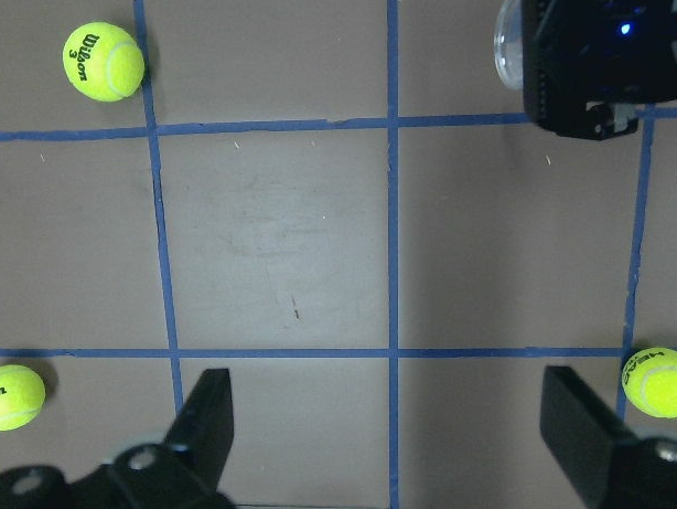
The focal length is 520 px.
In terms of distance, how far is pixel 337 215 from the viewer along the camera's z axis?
1.713ft

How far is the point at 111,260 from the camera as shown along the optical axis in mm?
553

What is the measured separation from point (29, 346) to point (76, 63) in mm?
323

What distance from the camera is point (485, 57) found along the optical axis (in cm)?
47.6

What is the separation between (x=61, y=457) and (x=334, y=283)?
393mm

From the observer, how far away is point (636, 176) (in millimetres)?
489

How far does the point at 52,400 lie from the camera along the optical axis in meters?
0.60

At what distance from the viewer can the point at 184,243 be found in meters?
0.54

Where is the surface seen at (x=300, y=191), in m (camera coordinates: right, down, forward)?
(-0.038, -0.063, 0.520)

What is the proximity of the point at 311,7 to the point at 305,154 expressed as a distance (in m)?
0.14

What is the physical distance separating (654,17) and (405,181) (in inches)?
11.93

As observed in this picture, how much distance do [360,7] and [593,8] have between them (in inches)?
10.77

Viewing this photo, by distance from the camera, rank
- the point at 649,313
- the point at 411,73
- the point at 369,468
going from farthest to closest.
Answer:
the point at 369,468
the point at 649,313
the point at 411,73

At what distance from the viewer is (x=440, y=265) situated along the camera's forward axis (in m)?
0.53

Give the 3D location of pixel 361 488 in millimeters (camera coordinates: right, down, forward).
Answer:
(26, 268, 591)

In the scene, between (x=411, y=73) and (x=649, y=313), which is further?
(x=649, y=313)

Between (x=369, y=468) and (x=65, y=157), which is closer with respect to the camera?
(x=65, y=157)

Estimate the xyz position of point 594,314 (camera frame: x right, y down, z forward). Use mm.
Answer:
(262, 61, 523)

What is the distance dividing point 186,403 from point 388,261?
0.41 m

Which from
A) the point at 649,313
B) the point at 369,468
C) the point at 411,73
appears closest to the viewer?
the point at 411,73

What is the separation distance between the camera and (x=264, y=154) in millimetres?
514

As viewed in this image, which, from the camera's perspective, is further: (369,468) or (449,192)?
(369,468)

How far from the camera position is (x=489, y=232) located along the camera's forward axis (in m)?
0.51
